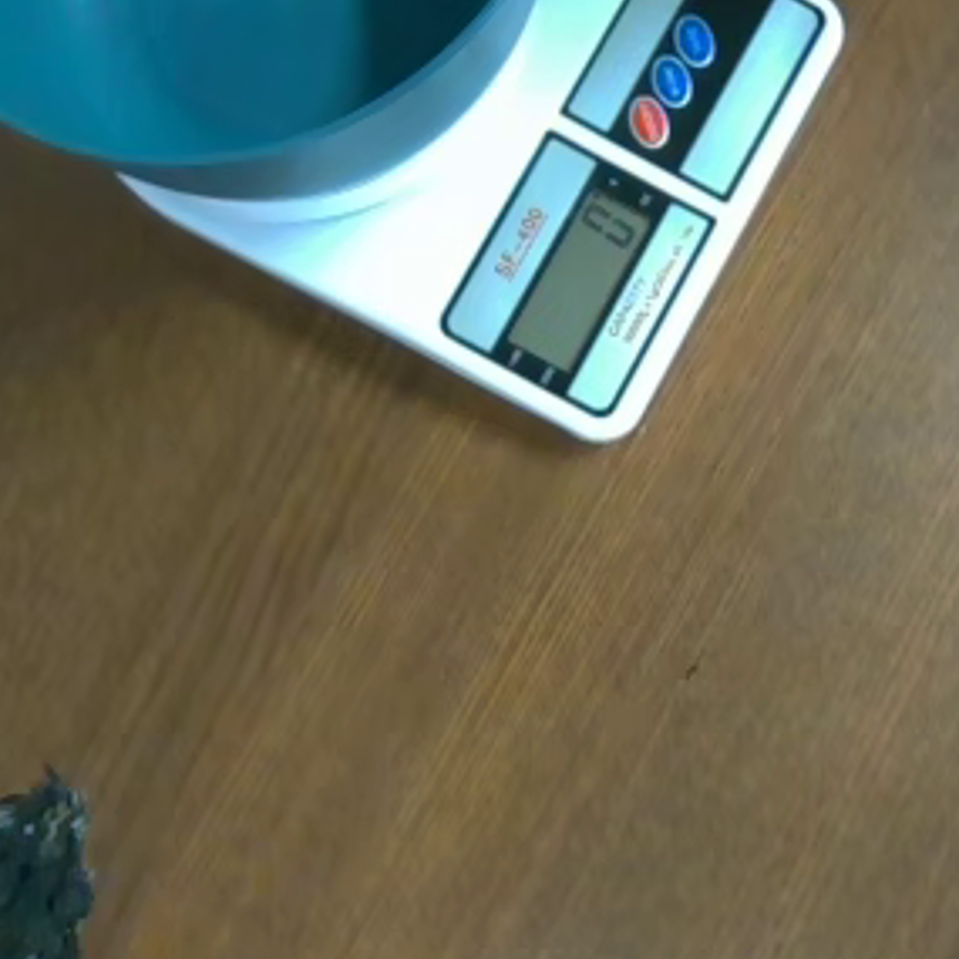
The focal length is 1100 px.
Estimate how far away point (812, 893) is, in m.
0.30
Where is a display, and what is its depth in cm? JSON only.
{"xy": [600, 243], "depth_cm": 31.7}
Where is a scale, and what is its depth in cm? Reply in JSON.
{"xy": [526, 254], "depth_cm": 31.5}
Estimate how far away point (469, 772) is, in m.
0.31
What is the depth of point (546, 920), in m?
0.30
